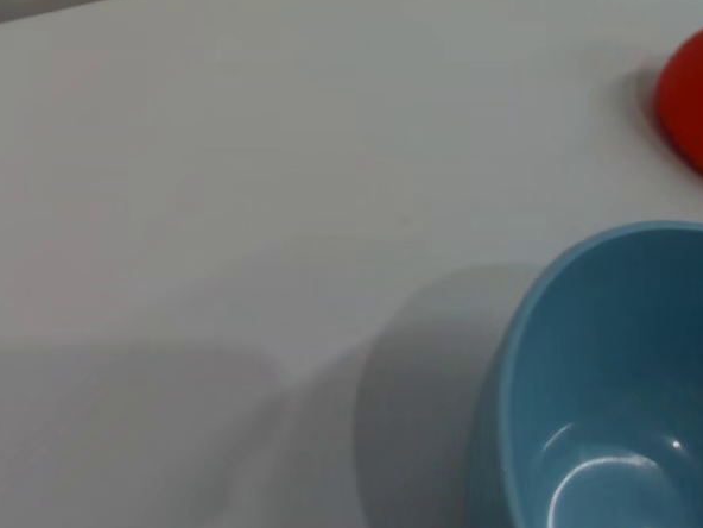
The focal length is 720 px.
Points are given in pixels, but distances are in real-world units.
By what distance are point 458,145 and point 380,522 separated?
0.523 ft

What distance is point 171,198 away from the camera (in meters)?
0.25

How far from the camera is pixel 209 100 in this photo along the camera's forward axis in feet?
0.92

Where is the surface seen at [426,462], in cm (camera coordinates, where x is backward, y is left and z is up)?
(-22.5, -2.3, -6.1)

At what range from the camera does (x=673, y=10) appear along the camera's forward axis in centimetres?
40.5

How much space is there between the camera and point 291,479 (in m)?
0.21

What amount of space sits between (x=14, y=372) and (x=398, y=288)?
125mm

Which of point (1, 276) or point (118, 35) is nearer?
point (1, 276)

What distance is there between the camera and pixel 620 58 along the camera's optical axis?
1.205 feet

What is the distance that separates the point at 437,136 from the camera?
304 mm

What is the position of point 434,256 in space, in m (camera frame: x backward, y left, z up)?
(-0.269, -0.031, 0.003)

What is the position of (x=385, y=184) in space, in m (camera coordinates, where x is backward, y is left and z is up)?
(-0.281, -0.013, 0.031)

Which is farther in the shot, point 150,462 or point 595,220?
point 595,220

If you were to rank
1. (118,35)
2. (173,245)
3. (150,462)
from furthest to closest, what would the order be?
(118,35) → (173,245) → (150,462)

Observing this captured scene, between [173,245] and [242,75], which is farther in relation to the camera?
[242,75]

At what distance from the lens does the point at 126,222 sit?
0.24m

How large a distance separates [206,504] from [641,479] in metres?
0.13

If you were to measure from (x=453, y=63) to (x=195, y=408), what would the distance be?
0.20m

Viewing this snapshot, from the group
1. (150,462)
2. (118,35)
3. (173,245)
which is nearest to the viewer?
(150,462)

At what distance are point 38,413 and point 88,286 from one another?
4.2 cm

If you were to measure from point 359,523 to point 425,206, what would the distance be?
0.12 m

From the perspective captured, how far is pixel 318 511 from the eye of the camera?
0.21 meters

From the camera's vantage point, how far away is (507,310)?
0.871 ft
